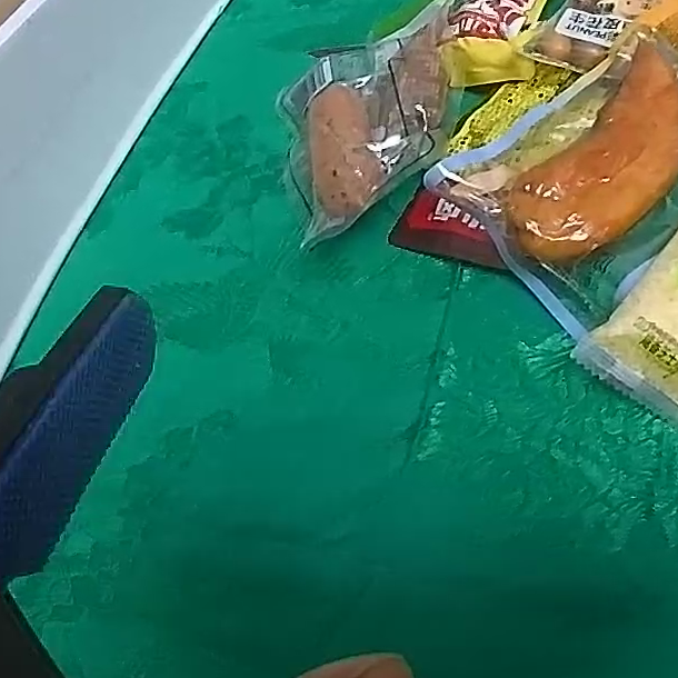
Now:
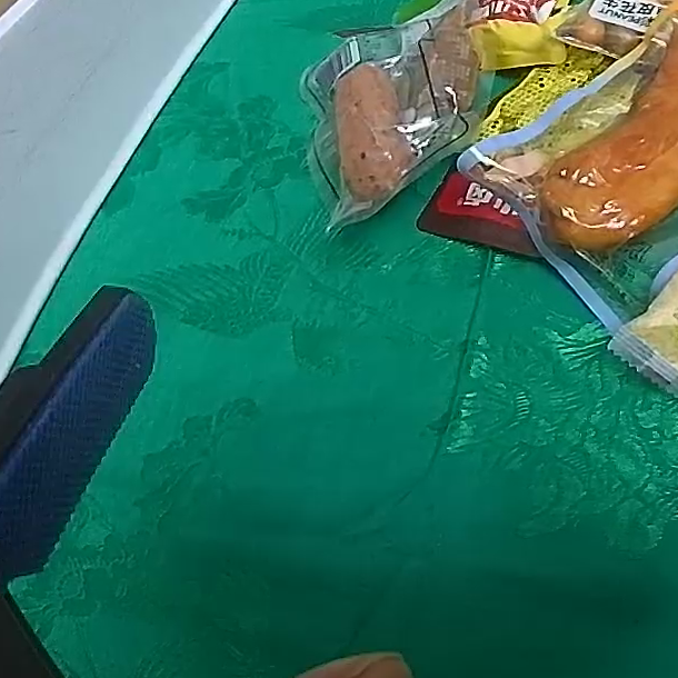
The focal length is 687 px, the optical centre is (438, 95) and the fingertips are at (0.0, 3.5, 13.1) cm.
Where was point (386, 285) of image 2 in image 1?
[359, 299]
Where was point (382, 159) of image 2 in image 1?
[353, 176]
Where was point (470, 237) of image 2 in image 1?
[440, 251]
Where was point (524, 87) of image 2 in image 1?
[493, 103]
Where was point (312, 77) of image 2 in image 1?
[288, 96]
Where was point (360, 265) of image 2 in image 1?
[334, 280]
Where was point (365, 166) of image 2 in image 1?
[336, 183]
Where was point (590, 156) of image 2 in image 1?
[554, 170]
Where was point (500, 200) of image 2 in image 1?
[468, 215]
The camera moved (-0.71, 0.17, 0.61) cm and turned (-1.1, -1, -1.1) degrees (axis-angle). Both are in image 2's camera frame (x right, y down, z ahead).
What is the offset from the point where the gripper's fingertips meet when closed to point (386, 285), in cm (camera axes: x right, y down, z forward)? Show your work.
Match in image 1: (359, 299)
Lens distortion: too large to triangulate
Depth by eye ≈ 21.3 cm
Right of the camera ≈ -1.7 cm
Down from the camera ≈ 6.1 cm
Offset = (right, down, depth) - fingertips = (-1.7, 6.1, 21.3) - (0.0, 3.5, 13.1) = (-1.7, 2.6, 8.2) cm
Would the fingertips close on that exact spot? no
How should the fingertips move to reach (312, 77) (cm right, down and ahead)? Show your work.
Match in image 1: (288, 96)
Lens distortion: too large to triangulate
Depth by eye ≈ 29.3 cm
Right of the camera = (x - centre x) * depth / focal length = (312 - 438) * 29.3 / 687 = -5.4 cm
Down from the camera = (y - centre y) * depth / focal length = (77 - 95) * 29.3 / 687 = -0.8 cm
Offset = (right, down, depth) - fingertips = (-5.4, -0.8, 29.3) - (0.0, 3.5, 13.1) = (-5.4, -4.3, 16.2) cm
Would the fingertips close on that exact spot? no
